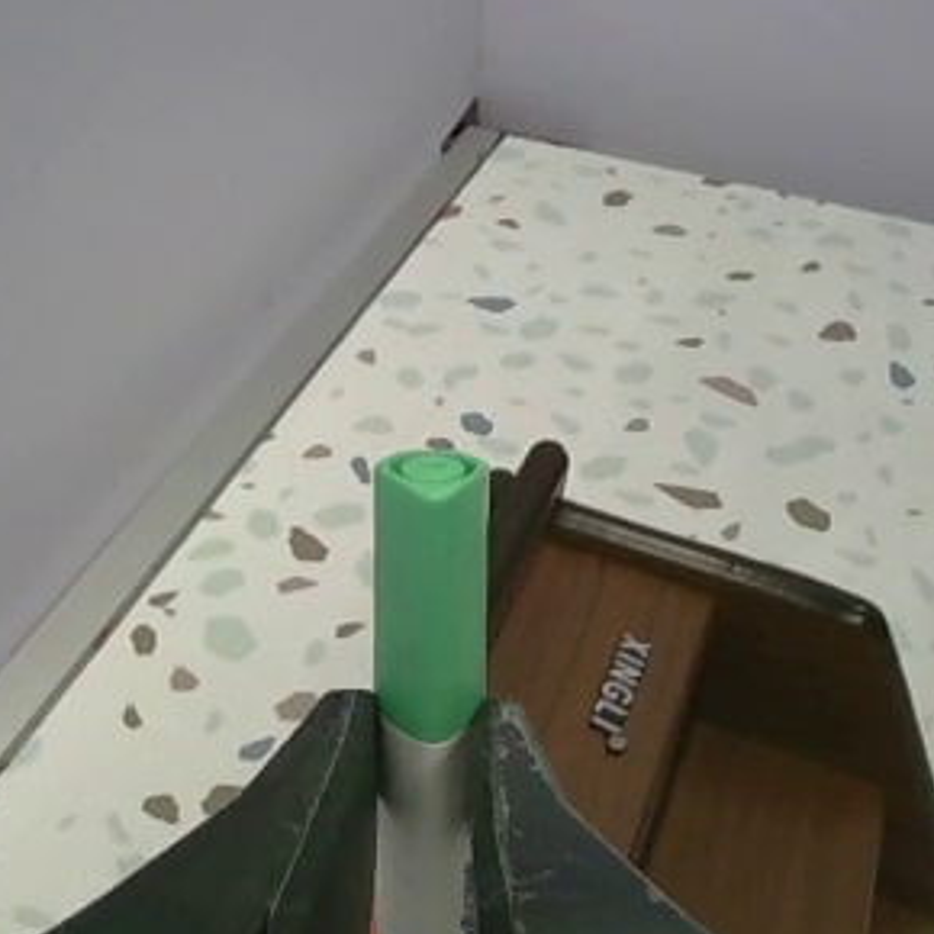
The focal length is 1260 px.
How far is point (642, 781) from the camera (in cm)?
22.8
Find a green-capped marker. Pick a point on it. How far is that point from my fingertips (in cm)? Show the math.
Where the fingertips would meet: at (424, 726), depth ~ 14.8 cm
Green-capped marker: at (429, 581), depth ~ 13.3 cm
Ahead = object depth - fingertip depth = 13.3 - 14.8 = -1.5 cm
Right of the fingertips ~ 0.1 cm
Down from the fingertips ~ -1.8 cm
Straight-line distance = sqrt(ahead**2 + right**2 + down**2) = sqrt((-1.5)**2 + 0.1**2 + (-1.8)**2) = 2.3 cm
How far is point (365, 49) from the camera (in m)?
0.587
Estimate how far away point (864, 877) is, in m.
0.263
